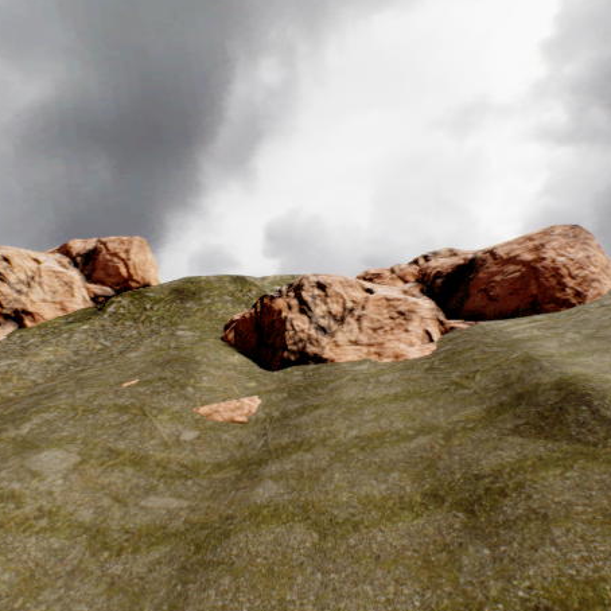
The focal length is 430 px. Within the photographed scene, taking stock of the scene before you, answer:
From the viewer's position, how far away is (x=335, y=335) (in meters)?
26.1

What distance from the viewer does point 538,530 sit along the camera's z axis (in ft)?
23.5

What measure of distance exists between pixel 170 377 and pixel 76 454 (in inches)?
302

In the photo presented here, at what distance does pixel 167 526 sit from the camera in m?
11.1

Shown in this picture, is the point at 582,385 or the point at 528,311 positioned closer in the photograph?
the point at 582,385

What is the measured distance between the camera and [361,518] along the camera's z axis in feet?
30.3

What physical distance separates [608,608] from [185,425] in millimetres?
14854

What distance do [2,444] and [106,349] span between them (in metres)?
19.5

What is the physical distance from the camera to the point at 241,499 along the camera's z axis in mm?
11152

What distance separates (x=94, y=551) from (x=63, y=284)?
4666 centimetres

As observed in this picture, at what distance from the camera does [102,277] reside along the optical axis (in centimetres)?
5354

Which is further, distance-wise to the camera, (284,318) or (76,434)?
(284,318)

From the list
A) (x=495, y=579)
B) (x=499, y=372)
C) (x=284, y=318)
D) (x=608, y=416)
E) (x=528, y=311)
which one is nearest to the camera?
(x=495, y=579)

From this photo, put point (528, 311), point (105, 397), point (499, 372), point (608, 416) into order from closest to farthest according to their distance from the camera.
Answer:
point (608, 416) < point (499, 372) < point (105, 397) < point (528, 311)

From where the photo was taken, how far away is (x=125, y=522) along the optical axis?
11582mm

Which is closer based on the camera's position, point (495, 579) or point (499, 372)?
point (495, 579)

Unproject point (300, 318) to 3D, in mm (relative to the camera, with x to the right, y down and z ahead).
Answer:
(-355, 906, 27379)

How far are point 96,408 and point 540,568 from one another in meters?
18.3

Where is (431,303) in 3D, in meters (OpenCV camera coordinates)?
(7.66, -0.03, 26.71)

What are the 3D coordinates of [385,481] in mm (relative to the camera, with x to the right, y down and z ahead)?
(1936, 4326, 10450)

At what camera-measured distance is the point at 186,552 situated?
9.65 metres

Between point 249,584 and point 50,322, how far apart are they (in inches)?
1815

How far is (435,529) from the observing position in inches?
327
